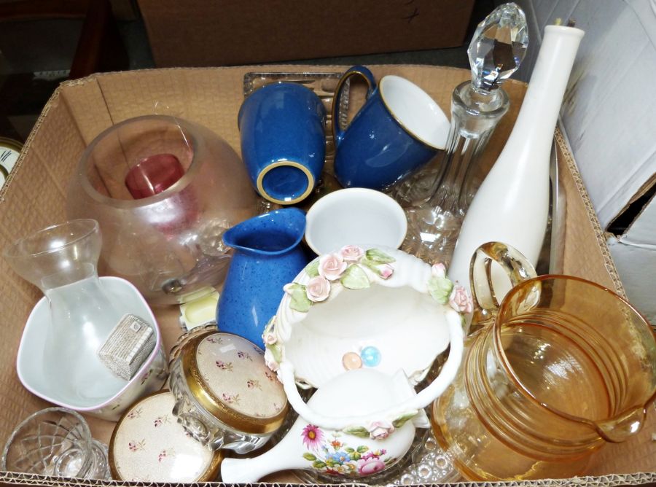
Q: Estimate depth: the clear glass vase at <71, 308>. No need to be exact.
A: The depth is 66 centimetres.
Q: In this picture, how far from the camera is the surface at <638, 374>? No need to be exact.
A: Roughly 52 centimetres from the viewpoint.
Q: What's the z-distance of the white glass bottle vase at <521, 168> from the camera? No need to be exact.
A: Looks like 64 centimetres.
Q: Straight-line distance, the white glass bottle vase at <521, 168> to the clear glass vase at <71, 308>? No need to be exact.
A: ~41 centimetres
